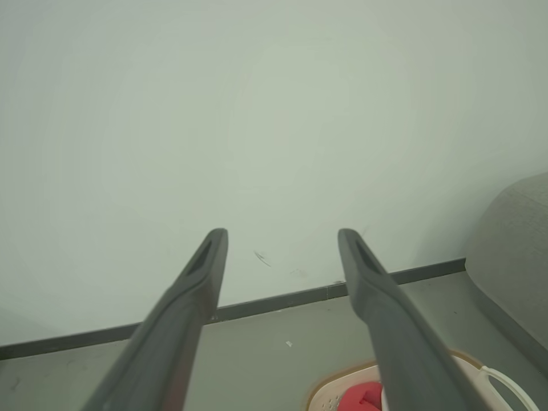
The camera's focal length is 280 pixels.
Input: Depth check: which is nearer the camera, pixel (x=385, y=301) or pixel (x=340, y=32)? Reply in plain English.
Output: Closer: pixel (x=385, y=301)
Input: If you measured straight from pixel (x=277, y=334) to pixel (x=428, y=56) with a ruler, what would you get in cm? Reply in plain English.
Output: My estimate is 66.0 centimeters.
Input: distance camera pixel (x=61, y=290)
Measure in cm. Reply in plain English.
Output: 62.7 centimeters from the camera.
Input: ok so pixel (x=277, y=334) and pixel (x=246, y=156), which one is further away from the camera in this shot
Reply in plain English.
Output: Pixel (x=277, y=334) is farther.
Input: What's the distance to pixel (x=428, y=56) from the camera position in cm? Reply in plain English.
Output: About 48.7 centimeters.
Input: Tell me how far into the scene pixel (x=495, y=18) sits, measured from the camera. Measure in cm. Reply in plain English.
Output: Somewhere near 46.4 centimeters.
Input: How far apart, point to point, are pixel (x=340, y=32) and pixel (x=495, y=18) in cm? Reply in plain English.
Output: I'd say 30.0 centimeters.
